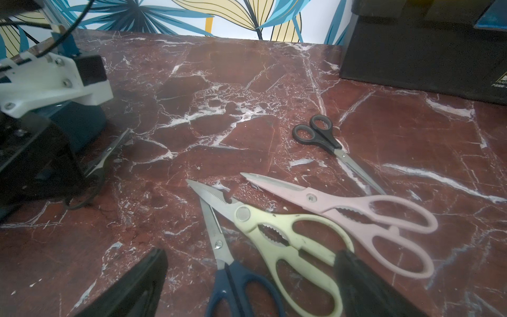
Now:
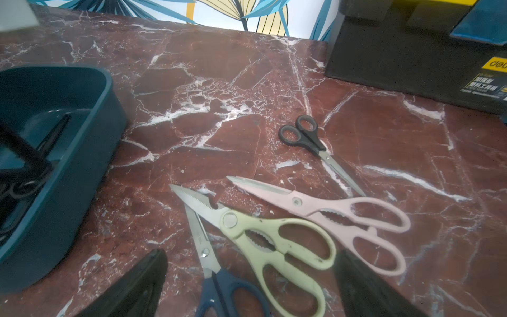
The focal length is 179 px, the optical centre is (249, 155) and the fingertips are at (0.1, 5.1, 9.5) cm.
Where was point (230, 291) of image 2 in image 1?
[243, 283]
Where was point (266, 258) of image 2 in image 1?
[279, 253]
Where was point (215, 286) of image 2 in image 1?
[228, 278]
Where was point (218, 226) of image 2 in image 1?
[232, 220]
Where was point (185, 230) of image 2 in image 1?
[200, 223]
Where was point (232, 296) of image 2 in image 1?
[245, 289]
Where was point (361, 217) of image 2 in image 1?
[381, 215]
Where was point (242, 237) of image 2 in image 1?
[255, 231]
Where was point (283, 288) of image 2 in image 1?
[298, 284]
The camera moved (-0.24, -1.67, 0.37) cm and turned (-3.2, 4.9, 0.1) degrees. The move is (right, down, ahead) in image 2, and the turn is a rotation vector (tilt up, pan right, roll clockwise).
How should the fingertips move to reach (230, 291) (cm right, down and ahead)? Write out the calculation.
Same point in image 1: (243, 283)
Lens distortion: small
With the camera's turn undone = (243, 283) rotated by (3.2, -4.9, -0.1) degrees = (228, 269)
Parallax in y = 269 - 291 = -22 px
Pixels from centre = 269 - 155 = 114 px
Depth = (focal length · move down - pixels from centre · move ahead) / parallax = (179 · (-1.67) - 114 · 0.37) / (-22) = (-298.93 - 42.18) / (-22) = -341.11 / (-22) = 15.5 cm
Right of the camera ≈ -1.6 cm
Down from the camera ≈ 11.0 cm
Offset = (right, down, depth) - fingertips = (-1.6, 11.0, 15.5) - (0.1, 5.1, 9.5) = (-1.7, 5.9, 6.0) cm
Would closing now pinch that exact spot? no
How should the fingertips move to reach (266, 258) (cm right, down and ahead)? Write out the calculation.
Same point in image 1: (279, 253)
Lens distortion: small
With the camera's turn undone = (279, 253) rotated by (3.2, -4.9, -0.1) degrees = (263, 239)
Parallax in y = 239 - 258 = -19 px
Pixels from centre = 239 - 155 = 84 px
Depth = (focal length · move down - pixels from centre · move ahead) / parallax = (179 · (-1.67) - 84 · 0.37) / (-19) = (-298.93 - 31.08) / (-19) = -330.01 / (-19) = 17.4 cm
Right of the camera ≈ 1.7 cm
Down from the camera ≈ 9.4 cm
Offset = (right, down, depth) - fingertips = (1.7, 9.4, 17.4) - (0.1, 5.1, 9.5) = (1.6, 4.3, 7.9) cm
Would closing now pinch that exact spot? no
